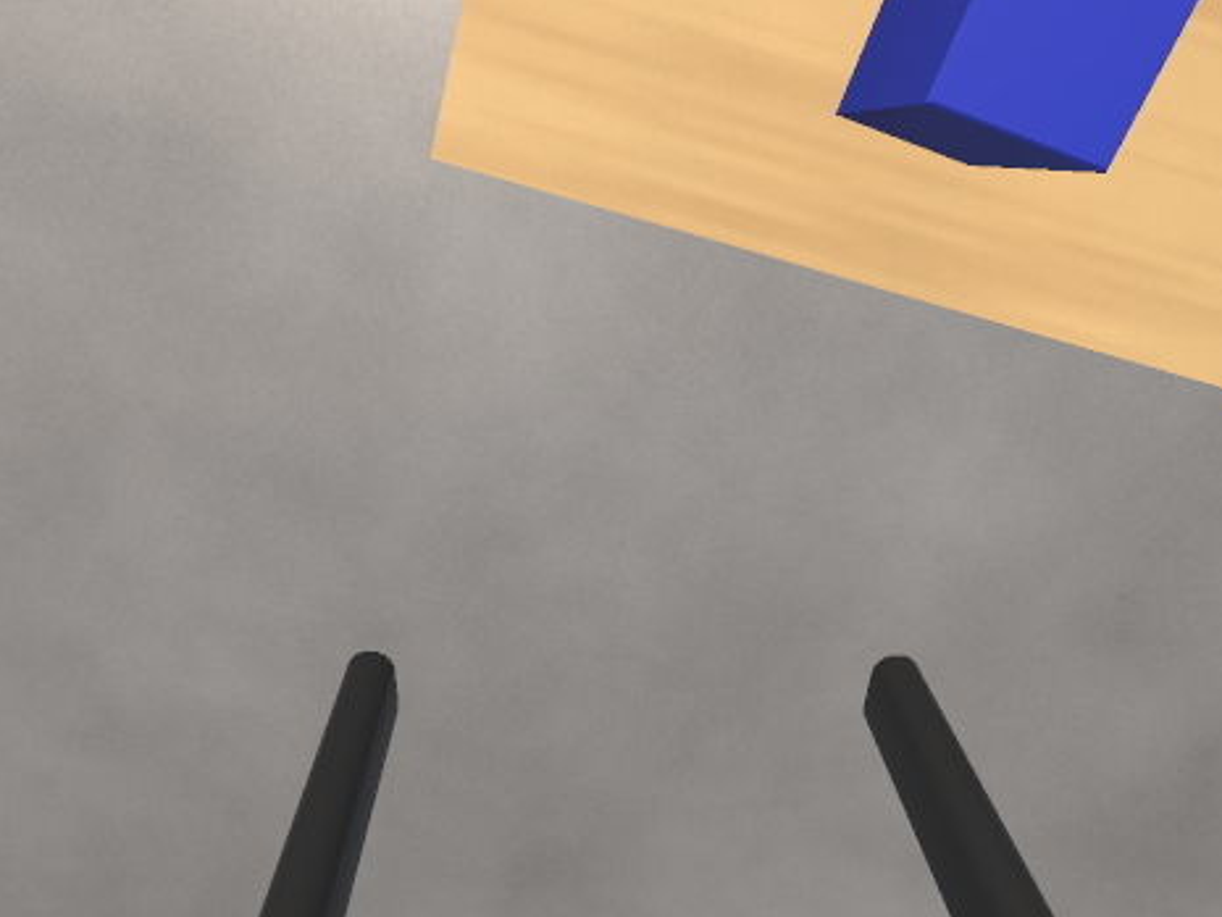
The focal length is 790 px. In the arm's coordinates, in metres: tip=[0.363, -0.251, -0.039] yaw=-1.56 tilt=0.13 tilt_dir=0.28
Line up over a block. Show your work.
Block: pixel (1036, 14)
Spot straight below the gripper: (624, 554)
Offset right in the image ≈ 0.038 m
Offset up in the image ≈ 0.084 m
Image right, in the arm's axes = (cos(yaw), sin(yaw)) = (cos(-1.56), sin(-1.56)) = (0.011, -1.000)
Image up, in the arm's axes = (-sin(yaw), cos(yaw)) = (1.000, 0.011)
Move = offset right × image right + offset up × image up = 0.038 × (0.011, -1.000) + 0.084 × (1.000, 0.011) = (0.084, -0.037) m
New position = tip + move = (0.363, -0.251) + (0.084, -0.037) = (0.447, -0.288) m
Length of the move = √(0.084² + (-0.037)²) = 0.092 m
Lined up to begin with (within 0.02 m)? 0.092 ≥ 0.02, so no
